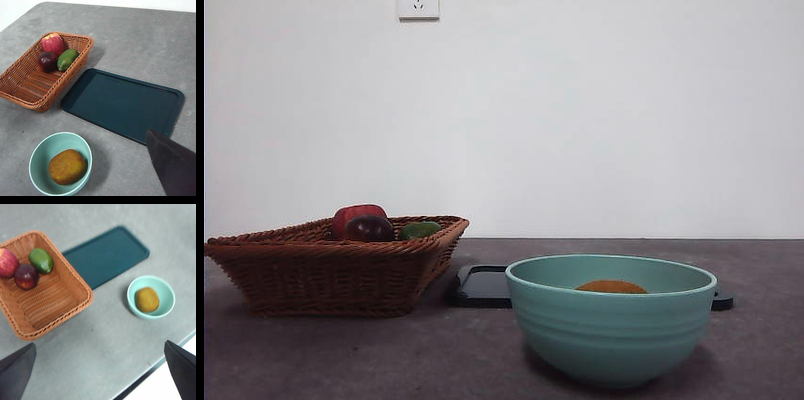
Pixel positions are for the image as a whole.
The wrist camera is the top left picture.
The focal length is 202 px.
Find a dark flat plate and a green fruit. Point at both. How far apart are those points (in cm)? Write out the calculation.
Dark flat plate: at (123, 103), depth ≈ 49.4 cm
Green fruit: at (68, 59), depth ≈ 57.8 cm
Gap across the image ≈ 18.2 cm
Depth gap = 57.8 − 49.4 = 8.4 cm
Straight-line distance = √(gap across the image² + depth gap²) = √(18.2² + 8.4²) = 20.0 cm
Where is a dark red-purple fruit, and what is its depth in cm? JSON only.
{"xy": [47, 61], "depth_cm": 59.0}
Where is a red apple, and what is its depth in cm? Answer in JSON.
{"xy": [51, 42], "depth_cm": 62.2}
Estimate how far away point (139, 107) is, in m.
0.476
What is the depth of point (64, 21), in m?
0.857
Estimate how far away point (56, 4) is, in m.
0.994
